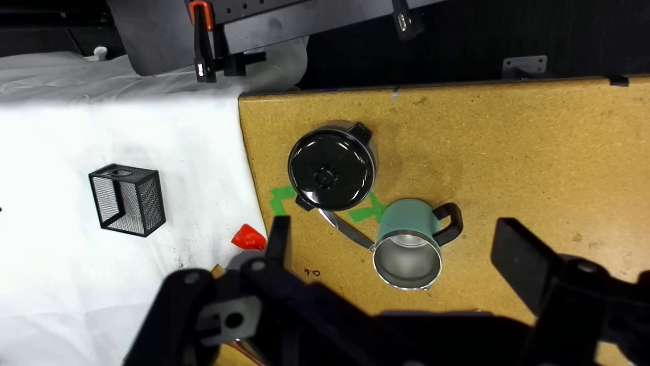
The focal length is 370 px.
The estimated length of the mug at (409, 245) is 5 inches.
The real-world width of the mug at (409, 245) is close to 3 inches.
